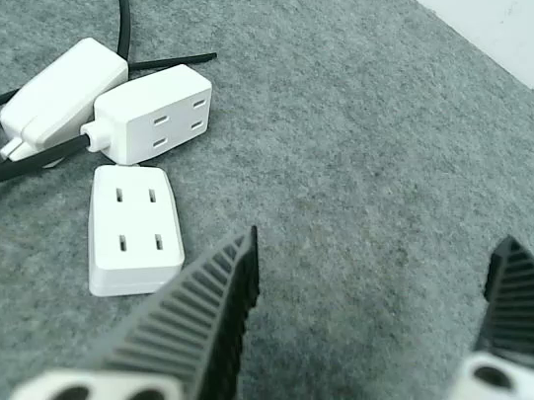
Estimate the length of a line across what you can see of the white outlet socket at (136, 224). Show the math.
Physical size ≈ 4.8 cm
Edge pixels: (136, 166), (136, 293)
Size in the image = 293 − 166 = 127 px
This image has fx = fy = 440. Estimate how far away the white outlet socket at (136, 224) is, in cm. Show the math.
Distance = focal length × physical size ÷ size in the image = 440 × 4.8 ÷ 127 = 16.6 cm
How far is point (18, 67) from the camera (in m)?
0.193
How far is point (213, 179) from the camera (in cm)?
20.9
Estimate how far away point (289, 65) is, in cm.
27.7
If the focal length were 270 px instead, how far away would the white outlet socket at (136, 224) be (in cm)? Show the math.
Distance = focal length × physical size ÷ size in the image = 270 × 4.8 ÷ 127 = 10.2 cm
